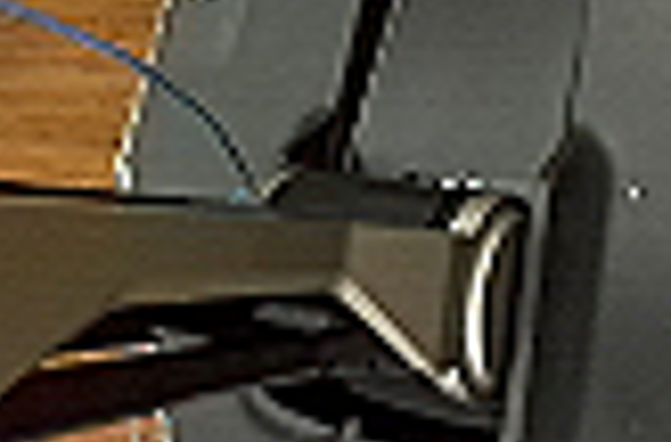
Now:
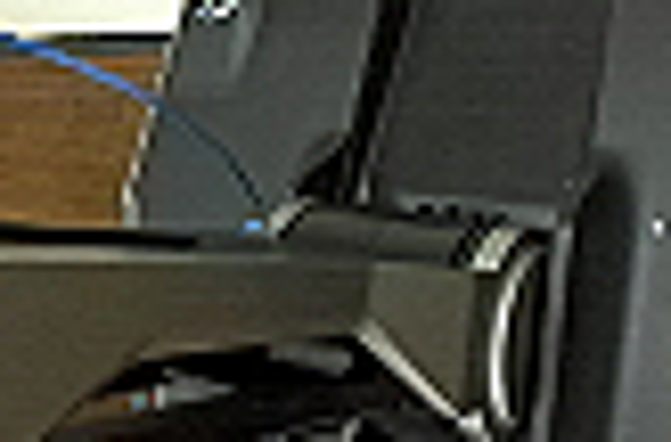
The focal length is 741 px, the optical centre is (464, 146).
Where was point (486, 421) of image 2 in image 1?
[462, 377]
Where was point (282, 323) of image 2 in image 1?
[261, 278]
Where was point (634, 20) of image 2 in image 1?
out of view
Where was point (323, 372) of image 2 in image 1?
[304, 330]
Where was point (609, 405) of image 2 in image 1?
[584, 364]
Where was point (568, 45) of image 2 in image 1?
[550, 17]
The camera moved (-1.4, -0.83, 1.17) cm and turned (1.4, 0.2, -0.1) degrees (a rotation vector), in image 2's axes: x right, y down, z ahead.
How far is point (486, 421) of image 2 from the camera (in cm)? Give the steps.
Match in image 1: (462, 377)
Lens distortion: small
Without the rotation = (462, 377) rotated by (-1.4, -0.2, 0.1) degrees = (459, 397)
Shift in x = 459 - 486 = -27 px
Pixels from centre = 459 - 464 = -5 px
Depth = (focal length * move right - pixels from centre * move ahead) / shift = (741 * (-1.4) - (-5) * 1.17) / (-27) = (-1037.4 - (-5.85)) / (-27) = -1031.55 / (-27) = 38.2 cm
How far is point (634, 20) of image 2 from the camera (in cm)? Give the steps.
Match in image 1: out of view, so can't triangulate
Depth ≈ 48.3 cm
